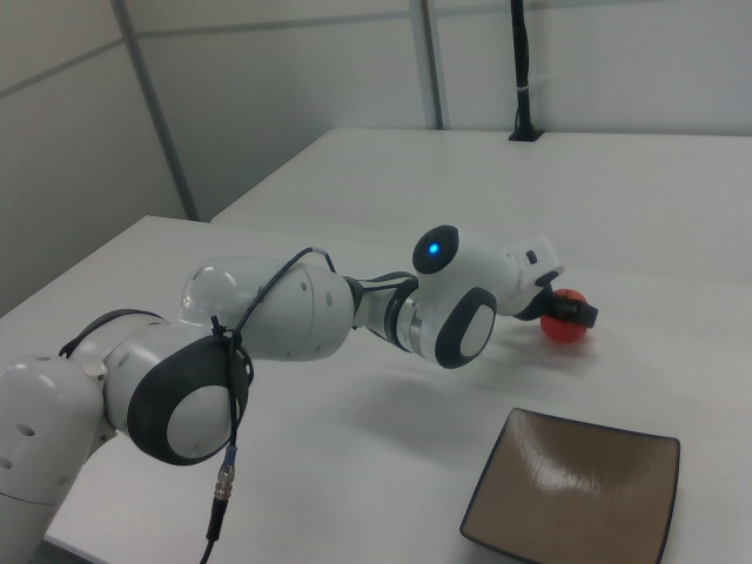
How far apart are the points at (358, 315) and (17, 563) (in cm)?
47.5
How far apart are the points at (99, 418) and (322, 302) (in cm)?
23.6
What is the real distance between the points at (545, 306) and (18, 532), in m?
0.706
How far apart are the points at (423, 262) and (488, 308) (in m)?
0.102
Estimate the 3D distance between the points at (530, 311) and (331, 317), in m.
0.376
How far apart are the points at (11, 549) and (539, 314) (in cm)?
70.9
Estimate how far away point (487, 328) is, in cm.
90.8
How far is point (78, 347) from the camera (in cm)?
69.0
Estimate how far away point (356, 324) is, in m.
0.942
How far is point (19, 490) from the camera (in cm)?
57.7
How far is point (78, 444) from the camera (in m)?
0.609
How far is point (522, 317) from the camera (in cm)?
102.3
